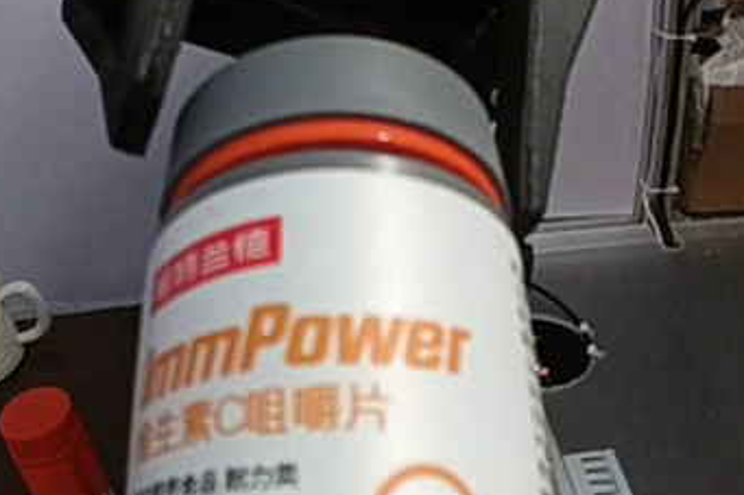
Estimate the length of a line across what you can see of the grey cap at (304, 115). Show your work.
Physical size ≈ 4.1 cm
Opposite edges: (182, 115), (487, 115)
Apparent size = 487 - 182 = 305 px
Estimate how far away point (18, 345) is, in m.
0.666
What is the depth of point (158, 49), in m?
0.096
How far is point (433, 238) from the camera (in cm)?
7.6
